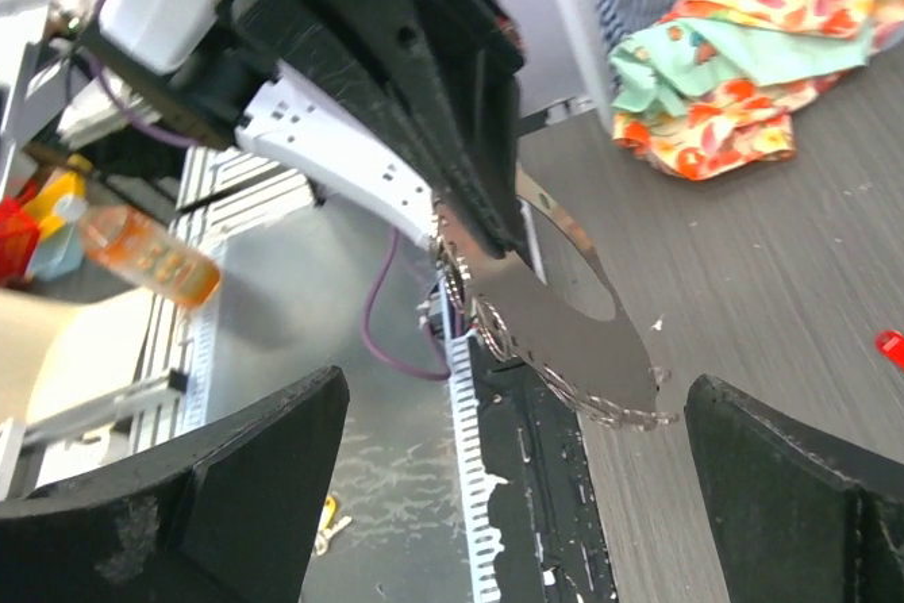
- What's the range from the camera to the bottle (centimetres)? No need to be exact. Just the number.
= 71
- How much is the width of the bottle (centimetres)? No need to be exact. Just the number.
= 8
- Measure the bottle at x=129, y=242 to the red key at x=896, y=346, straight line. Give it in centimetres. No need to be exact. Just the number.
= 84
